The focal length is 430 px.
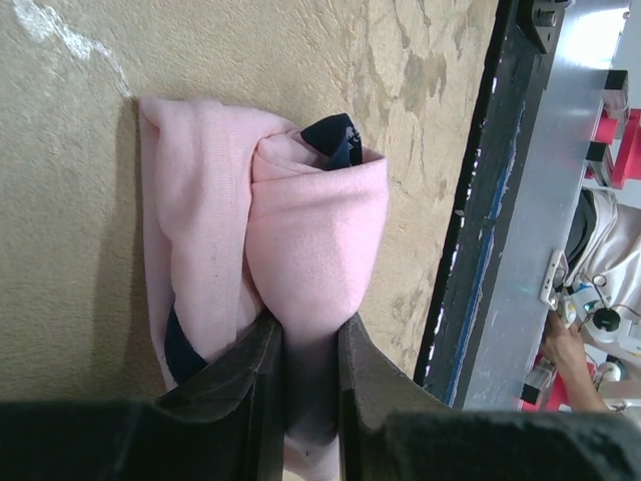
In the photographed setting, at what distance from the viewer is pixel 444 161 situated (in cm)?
24.5

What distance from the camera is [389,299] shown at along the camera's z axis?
0.229 metres

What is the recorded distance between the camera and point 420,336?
282 mm

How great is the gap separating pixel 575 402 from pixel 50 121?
1.046m

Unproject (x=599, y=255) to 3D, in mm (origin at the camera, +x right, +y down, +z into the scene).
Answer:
(643, 34, 965)

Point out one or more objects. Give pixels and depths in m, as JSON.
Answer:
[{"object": "underwear", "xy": [296, 230], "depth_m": 0.114}]

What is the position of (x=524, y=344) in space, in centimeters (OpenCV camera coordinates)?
(29.1, 14.8, 60.2)

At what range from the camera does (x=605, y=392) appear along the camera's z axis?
89.9cm

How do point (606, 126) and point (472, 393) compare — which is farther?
point (606, 126)

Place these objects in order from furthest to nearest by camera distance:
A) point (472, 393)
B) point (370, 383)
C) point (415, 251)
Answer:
point (472, 393) → point (415, 251) → point (370, 383)

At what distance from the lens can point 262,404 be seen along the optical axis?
0.070 meters

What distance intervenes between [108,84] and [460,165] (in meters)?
0.221

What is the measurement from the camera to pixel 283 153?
0.119 metres

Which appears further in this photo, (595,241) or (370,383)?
(595,241)

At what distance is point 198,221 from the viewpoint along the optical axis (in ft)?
0.327

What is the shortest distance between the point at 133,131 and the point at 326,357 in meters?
0.066

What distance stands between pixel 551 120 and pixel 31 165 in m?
0.441

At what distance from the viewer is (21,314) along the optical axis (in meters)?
0.088
